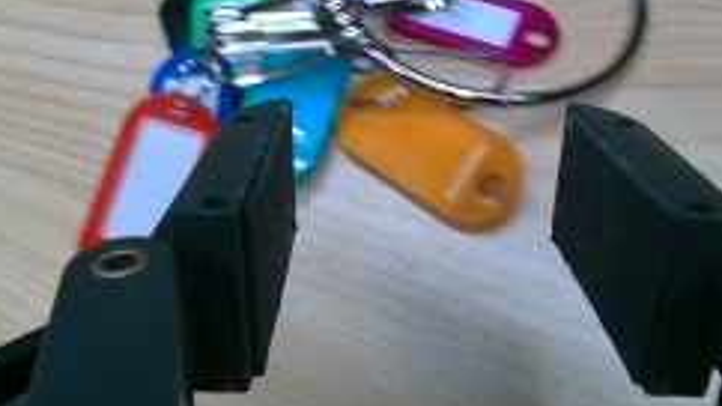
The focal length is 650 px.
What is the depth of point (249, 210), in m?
0.075
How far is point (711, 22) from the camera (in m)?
0.168
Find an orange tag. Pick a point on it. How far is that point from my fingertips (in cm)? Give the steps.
Where the fingertips would meet: at (426, 168), depth ≈ 11.2 cm
Orange tag: at (413, 138), depth ≈ 14.8 cm
Ahead = object depth − fingertip depth = 14.8 − 11.2 = 3.6 cm
Right of the fingertips ≈ 0.0 cm
Down from the fingertips ≈ -0.5 cm
Total distance = √(ahead² + right² + down²) = √(3.6² + 0.0² + (-0.5)²) = 3.6 cm
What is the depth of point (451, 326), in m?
0.131
